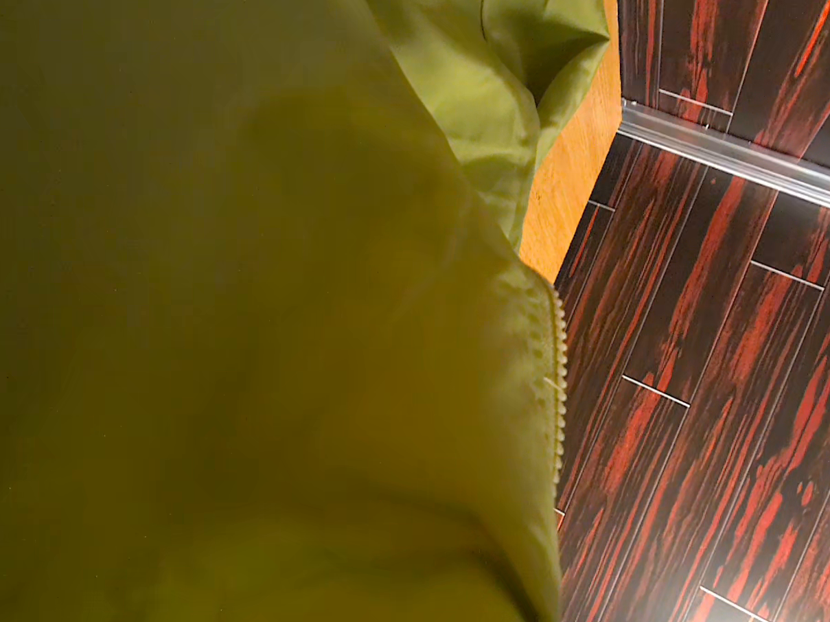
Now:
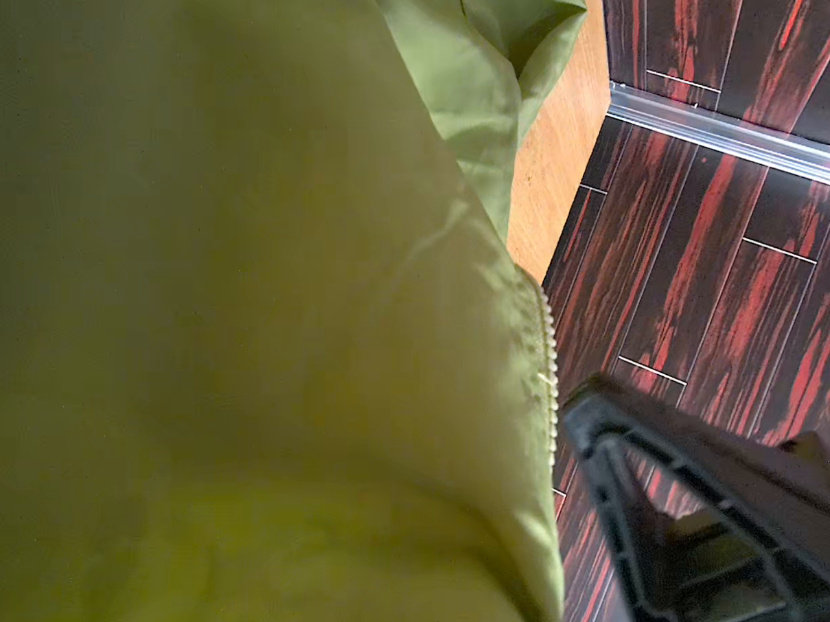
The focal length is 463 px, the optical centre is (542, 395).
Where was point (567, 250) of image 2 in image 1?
[573, 266]
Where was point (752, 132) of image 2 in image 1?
[763, 156]
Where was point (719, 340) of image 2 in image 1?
[724, 363]
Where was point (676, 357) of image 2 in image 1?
[680, 378]
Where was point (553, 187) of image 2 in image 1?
[562, 205]
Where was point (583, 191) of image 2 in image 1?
[591, 207]
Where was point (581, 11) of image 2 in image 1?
[604, 40]
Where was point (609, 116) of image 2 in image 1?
[620, 133]
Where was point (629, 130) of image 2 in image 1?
[639, 148]
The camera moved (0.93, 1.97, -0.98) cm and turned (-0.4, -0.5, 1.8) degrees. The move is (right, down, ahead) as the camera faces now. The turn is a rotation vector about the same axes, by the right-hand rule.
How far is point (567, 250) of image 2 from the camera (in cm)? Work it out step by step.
In image 1: (573, 266)
Lens distortion: small, but non-square pixels can throw off triangulation
Estimated depth ≈ 76.2 cm
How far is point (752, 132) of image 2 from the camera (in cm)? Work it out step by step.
In image 1: (763, 156)
Lens distortion: small, but non-square pixels can throw off triangulation
Estimated depth ≈ 68.8 cm
